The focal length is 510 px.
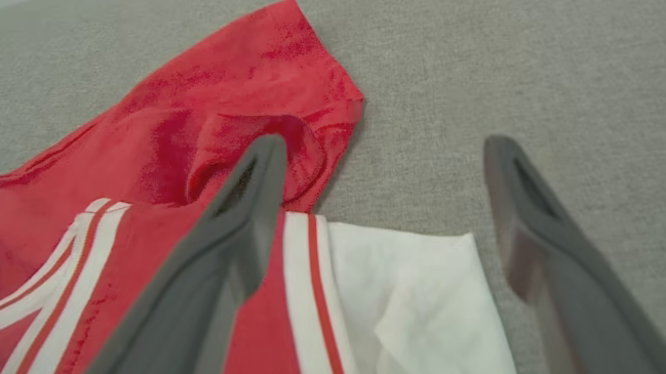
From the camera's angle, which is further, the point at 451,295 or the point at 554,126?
the point at 554,126

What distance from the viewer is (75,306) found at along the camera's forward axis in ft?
0.62

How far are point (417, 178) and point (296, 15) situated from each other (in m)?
0.13

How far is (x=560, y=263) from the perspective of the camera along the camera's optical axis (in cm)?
7.7

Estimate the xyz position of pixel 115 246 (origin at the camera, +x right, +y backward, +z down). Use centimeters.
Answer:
(-8.0, -19.5, 2.1)

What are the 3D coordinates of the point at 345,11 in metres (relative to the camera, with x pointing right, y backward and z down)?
(0.007, -0.321, -0.117)

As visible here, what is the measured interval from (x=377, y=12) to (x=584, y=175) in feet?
0.55

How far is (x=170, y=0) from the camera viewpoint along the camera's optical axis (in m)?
0.40

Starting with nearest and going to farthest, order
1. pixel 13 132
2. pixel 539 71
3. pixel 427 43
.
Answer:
1. pixel 539 71
2. pixel 427 43
3. pixel 13 132

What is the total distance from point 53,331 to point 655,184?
0.773ft

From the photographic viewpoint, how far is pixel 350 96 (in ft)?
0.87

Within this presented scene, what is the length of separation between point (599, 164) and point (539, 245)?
0.15m

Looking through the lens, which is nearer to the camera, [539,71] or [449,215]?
[449,215]

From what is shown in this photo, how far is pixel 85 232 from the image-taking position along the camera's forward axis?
0.20 m

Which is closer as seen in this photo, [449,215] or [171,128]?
[449,215]

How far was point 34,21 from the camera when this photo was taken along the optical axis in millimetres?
441

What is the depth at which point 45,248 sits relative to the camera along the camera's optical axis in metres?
0.23

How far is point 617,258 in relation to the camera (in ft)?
0.61

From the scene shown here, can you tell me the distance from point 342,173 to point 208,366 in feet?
0.56

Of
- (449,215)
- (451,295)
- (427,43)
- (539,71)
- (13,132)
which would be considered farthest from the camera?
(13,132)

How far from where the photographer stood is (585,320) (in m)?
0.07

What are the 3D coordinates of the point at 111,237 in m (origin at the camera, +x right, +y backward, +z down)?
(-0.082, -0.197, 0.018)

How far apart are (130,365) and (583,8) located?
0.29 m
